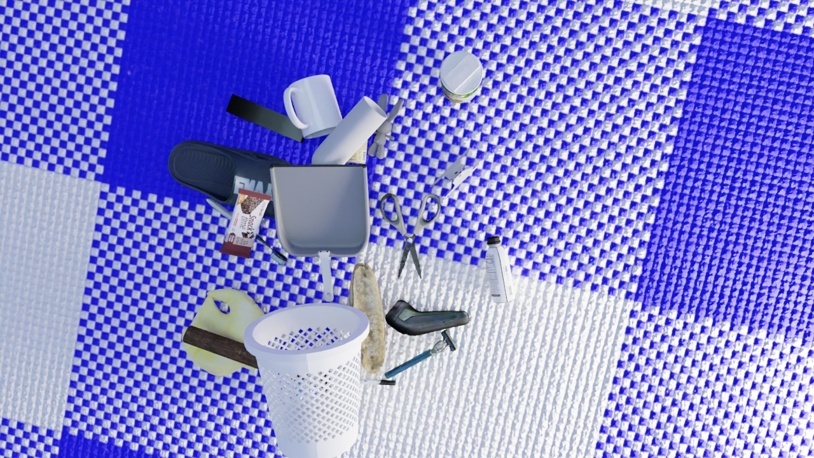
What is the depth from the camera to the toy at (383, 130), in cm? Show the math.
Edges: (386, 95), (370, 156)
Physical size across the line of sight ≈ 11.2 cm
Apparent size = √((386 − 370)² + (156 − 95)²) = 63 px
Focal length ≈ 580 px
Depth = focal length × physical size ÷ apparent size = 580 × 11.2 ÷ 63 = 103.1 cm
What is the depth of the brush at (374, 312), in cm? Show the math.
Edges: (356, 264), (379, 371)
Physical size across the line of sight ≈ 19.0 cm
Apparent size = √((379 − 356)² + (371 − 264)²) = 109 px
Depth = focal length × physical size ÷ apparent size = 580 × 19.0 ÷ 109 = 101.1 cm
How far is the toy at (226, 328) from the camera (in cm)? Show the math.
Edges: (231, 288), (212, 374)
Physical size across the line of sight ≈ 16.1 cm
Apparent size = √((231 − 212)² + (374 − 288)²) = 88 px
Depth = focal length × physical size ÷ apparent size = 580 × 16.1 ÷ 88 = 106.1 cm
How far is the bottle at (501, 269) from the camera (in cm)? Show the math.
Edges: (493, 236), (503, 302)
Physical size across the line of sight ≈ 11.9 cm
Apparent size = √((503 − 493)² + (302 − 236)²) = 67 px
Depth = focal length × physical size ÷ apparent size = 580 × 11.9 ÷ 67 = 103.0 cm
